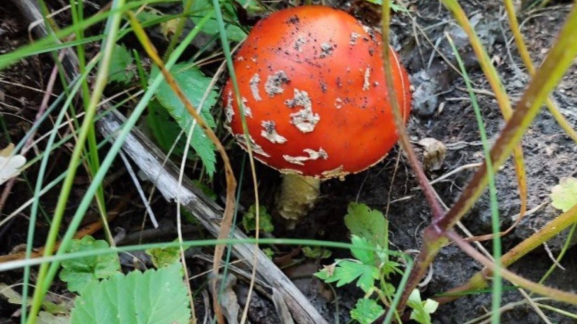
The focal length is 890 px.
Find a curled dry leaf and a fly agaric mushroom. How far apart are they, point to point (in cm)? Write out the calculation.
Curled dry leaf: pixel (234, 312), depth ≈ 44.7 cm
Fly agaric mushroom: pixel (314, 100), depth ≈ 41.5 cm
Difference across the image ≈ 11.5 cm
Depth difference = 44.7 - 41.5 = 3.2 cm
Total distance = √(difference across the image² + depth difference²) = √(11.5² + 3.2²) = 11.9 cm
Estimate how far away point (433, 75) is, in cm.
50.3
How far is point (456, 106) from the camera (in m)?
0.492
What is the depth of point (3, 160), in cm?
40.7
